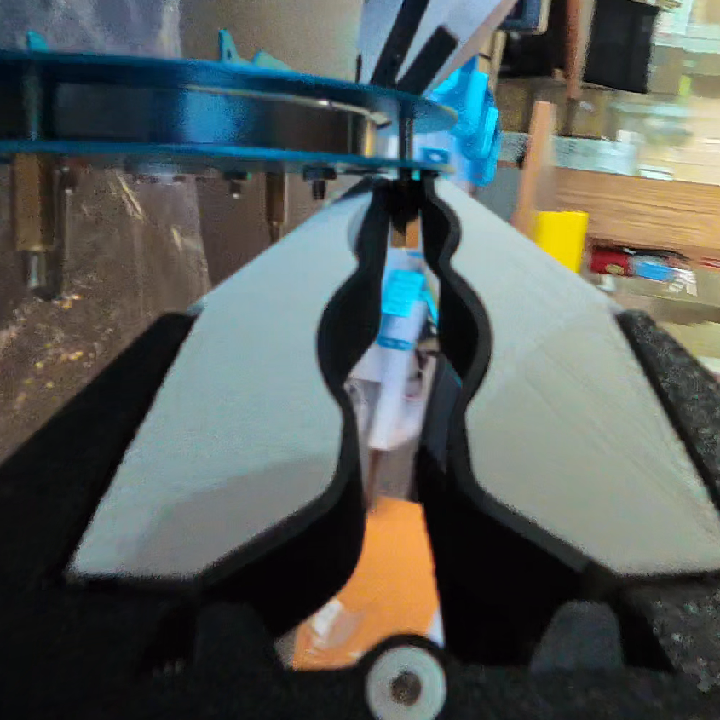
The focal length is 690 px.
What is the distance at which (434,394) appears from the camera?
1187mm

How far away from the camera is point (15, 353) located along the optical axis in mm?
204

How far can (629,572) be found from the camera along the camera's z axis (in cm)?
6.5

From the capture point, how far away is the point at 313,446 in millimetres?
79

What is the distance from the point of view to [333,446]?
0.079m

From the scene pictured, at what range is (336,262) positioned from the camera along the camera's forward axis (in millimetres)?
104

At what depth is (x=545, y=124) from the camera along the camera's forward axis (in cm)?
138.8

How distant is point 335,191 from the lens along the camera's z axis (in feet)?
1.117

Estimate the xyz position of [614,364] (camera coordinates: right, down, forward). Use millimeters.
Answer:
(32, 0, 85)

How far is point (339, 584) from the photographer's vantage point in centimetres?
8.2
